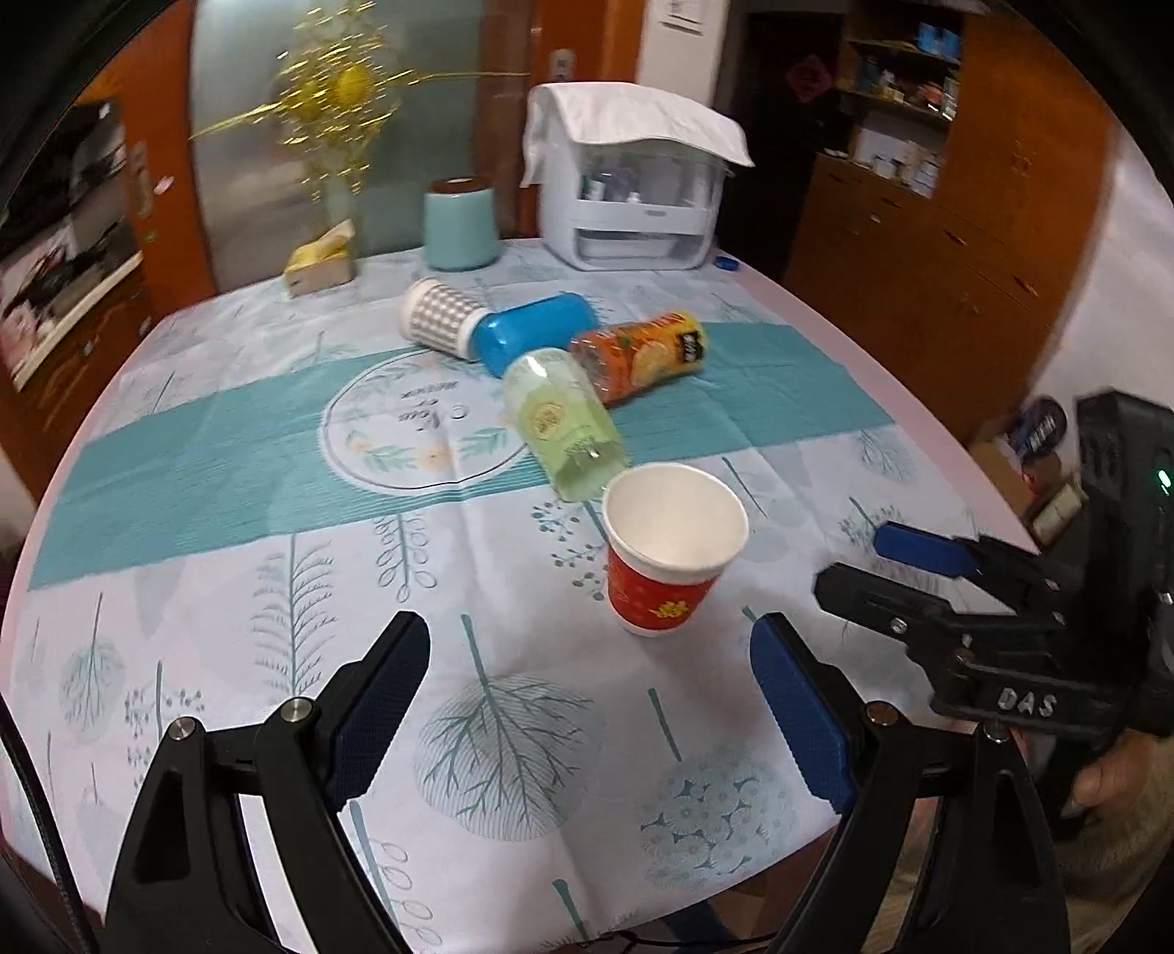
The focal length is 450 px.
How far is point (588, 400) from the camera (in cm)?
29.6
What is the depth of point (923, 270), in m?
1.260
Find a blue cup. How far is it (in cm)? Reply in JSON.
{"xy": [533, 338], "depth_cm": 37.4}
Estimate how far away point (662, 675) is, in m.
0.233
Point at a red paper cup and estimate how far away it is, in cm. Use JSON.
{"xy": [666, 547], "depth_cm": 20.6}
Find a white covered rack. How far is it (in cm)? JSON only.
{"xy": [632, 191], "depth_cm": 53.8}
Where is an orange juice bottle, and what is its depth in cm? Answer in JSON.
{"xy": [643, 357], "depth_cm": 36.1}
